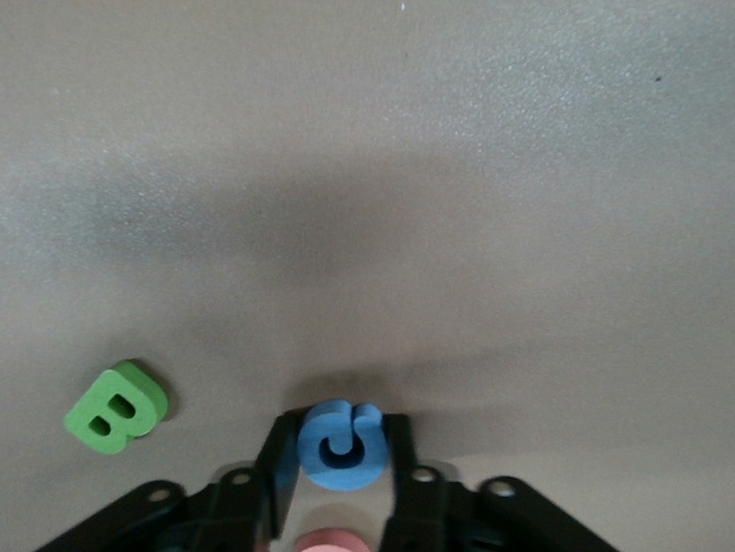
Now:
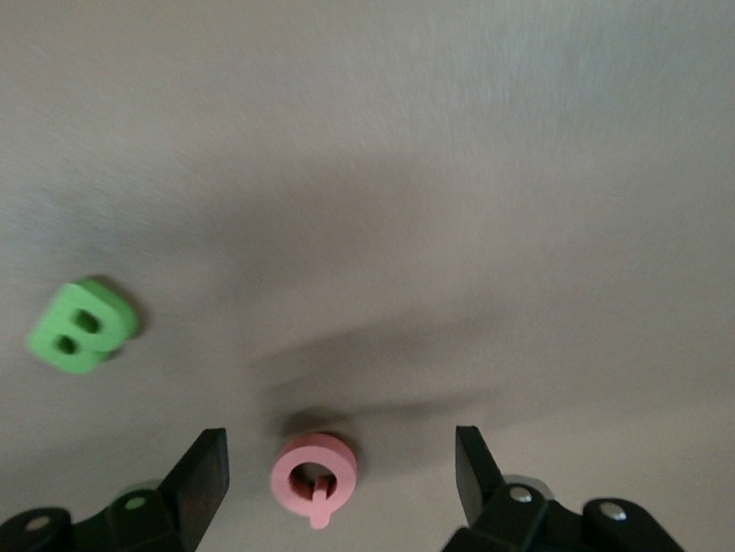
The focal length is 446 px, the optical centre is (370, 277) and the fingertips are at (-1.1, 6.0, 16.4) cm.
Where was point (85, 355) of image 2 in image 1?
[118, 438]
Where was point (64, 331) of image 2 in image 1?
[101, 414]
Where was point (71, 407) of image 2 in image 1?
[100, 481]
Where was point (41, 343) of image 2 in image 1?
[78, 423]
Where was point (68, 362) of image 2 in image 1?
[101, 443]
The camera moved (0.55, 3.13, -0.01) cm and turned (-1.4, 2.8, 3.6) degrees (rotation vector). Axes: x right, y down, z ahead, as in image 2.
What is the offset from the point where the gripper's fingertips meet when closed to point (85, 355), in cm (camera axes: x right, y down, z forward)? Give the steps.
Same point in image 1: (118, 438)
Lens distortion: small
Corrected for the turn = (118, 438) rotated by (1.4, -2.8, -3.6) degrees = (102, 447)
Disparity in y = 447 - 355 = 92 px
Pixels from centre = 447 - 277 = 170 px
Depth = (focal length * move down - pixels from centre * move ahead) / disparity = (446 * 3.13 - 170 * (-0.01)) / 92 = (1395.98 - (-1.7)) / 92 = 1397.68 / 92 = 15.2 cm
Right of the camera = (x - centre x) * depth / focal length = (85 - 370) * 15.2 / 446 = -9.7 cm
Down from the camera = (y - centre y) * depth / focal length = (355 - 277) * 15.2 / 446 = 2.7 cm
From the fingertips = (right, down, depth) - fingertips = (-9.7, 2.7, 15.2) - (-1.1, 6.0, 16.4) = (-8.6, -3.3, -1.2) cm
Between the fingers? no
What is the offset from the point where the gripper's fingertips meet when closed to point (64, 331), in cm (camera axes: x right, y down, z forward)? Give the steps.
Same point in image 1: (101, 414)
Lens distortion: small
Corrected for the turn = (101, 414) rotated by (1.4, -2.8, -3.6) degrees = (82, 424)
Disparity in y = 424 - 331 = 93 px
Pixels from centre = 424 - 277 = 147 px
Depth = (focal length * move down - pixels from centre * move ahead) / disparity = (446 * 3.13 - 147 * (-0.01)) / 93 = (1395.98 - (-1.47)) / 93 = 1397.45 / 93 = 15.0 cm
Right of the camera = (x - centre x) * depth / focal length = (64 - 370) * 15.0 / 446 = -10.3 cm
Down from the camera = (y - centre y) * depth / focal length = (331 - 277) * 15.0 / 446 = 1.8 cm
From the fingertips = (right, down, depth) - fingertips = (-10.3, 1.8, 15.0) - (-1.1, 6.0, 16.4) = (-9.2, -4.2, -1.4) cm
Between the fingers? no
